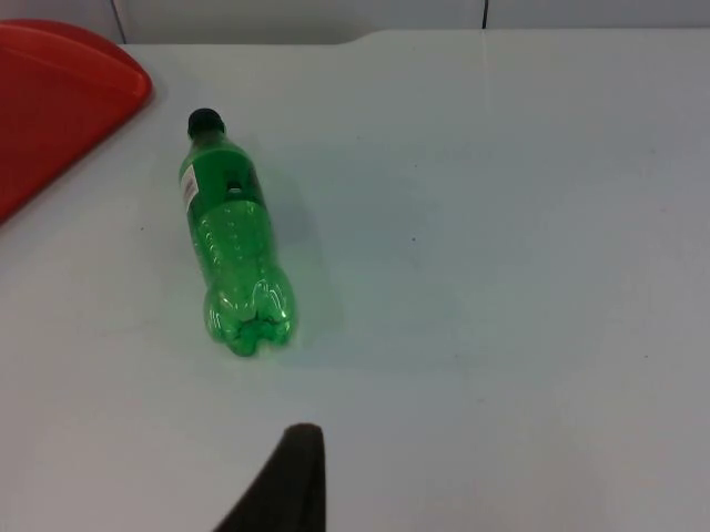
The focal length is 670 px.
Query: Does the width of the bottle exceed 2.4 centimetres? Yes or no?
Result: yes
